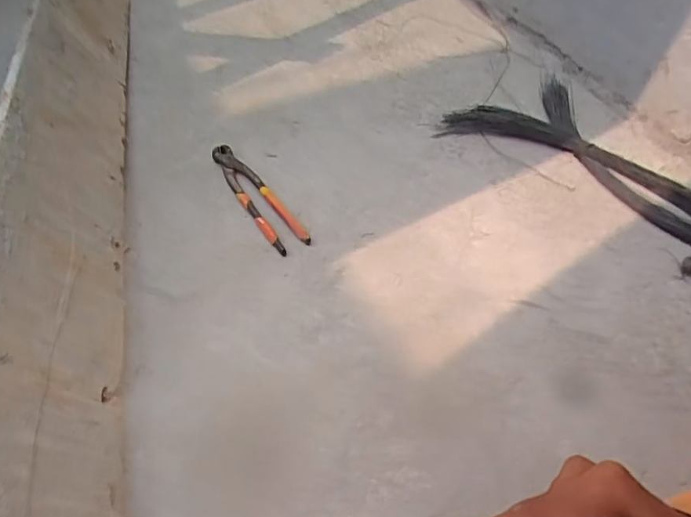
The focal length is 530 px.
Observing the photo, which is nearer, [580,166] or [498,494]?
[498,494]

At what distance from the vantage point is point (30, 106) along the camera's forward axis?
57.2 cm

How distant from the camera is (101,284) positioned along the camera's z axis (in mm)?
546

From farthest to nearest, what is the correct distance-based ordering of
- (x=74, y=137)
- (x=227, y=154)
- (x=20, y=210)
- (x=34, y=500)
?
(x=227, y=154) → (x=74, y=137) → (x=20, y=210) → (x=34, y=500)

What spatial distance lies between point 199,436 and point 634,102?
82.9cm

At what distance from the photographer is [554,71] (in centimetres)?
93.7

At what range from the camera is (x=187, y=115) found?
0.857 meters

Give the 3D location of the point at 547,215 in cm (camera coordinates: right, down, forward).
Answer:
(28.4, -6.1, 74.8)

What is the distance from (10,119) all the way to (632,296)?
74.2 centimetres

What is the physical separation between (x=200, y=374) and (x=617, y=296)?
0.515 m

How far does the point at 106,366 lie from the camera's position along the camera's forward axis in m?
0.491

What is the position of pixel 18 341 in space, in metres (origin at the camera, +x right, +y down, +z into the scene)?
(-0.258, 0.065, 0.412)

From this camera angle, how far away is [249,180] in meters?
0.737

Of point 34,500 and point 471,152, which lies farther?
point 471,152

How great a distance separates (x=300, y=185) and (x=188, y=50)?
0.457m

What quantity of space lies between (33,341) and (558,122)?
75.3 cm

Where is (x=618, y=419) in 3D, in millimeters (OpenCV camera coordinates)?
(289, 171, 562)

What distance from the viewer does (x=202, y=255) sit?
664 millimetres

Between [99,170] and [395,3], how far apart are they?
2.508 feet

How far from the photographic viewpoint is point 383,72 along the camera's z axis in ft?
3.186

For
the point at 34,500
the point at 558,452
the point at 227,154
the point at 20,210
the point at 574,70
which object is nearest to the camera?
the point at 34,500

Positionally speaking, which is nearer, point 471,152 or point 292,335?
point 292,335

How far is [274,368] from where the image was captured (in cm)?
56.4
